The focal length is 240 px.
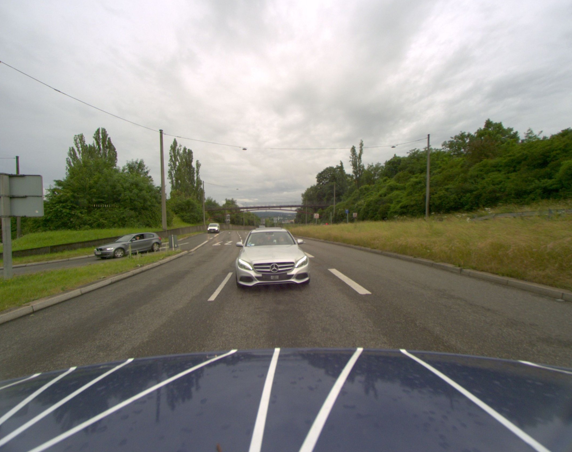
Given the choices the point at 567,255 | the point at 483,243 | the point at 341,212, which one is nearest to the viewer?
the point at 567,255

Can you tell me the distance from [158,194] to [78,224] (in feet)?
30.0

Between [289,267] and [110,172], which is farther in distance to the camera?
[110,172]

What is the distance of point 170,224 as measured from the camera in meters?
33.1

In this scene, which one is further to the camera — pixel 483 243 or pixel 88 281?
pixel 483 243

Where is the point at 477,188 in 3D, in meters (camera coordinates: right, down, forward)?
(20.62, -4.08, 27.18)

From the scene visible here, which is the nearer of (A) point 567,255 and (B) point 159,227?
(A) point 567,255

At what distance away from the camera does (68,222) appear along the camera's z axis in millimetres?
24228

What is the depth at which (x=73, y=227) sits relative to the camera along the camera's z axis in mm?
24746

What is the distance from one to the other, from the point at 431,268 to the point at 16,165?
41389mm

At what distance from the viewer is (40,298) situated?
5.47m

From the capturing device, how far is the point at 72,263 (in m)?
14.5

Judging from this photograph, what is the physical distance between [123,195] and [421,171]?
50072 mm

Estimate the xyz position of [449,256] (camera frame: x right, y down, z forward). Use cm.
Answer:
(512, 95, 790)

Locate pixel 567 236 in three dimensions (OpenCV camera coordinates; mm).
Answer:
(6809, 256, 6179)

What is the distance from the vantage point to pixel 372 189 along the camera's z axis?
200 feet

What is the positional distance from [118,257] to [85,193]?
16783mm

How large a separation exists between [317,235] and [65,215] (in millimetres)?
25376

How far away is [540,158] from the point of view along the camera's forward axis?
933 inches

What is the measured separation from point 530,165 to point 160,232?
3757 centimetres

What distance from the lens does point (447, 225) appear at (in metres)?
11.1

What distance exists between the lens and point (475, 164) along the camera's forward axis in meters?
32.7

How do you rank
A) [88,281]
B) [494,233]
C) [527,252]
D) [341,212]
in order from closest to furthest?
[527,252]
[88,281]
[494,233]
[341,212]
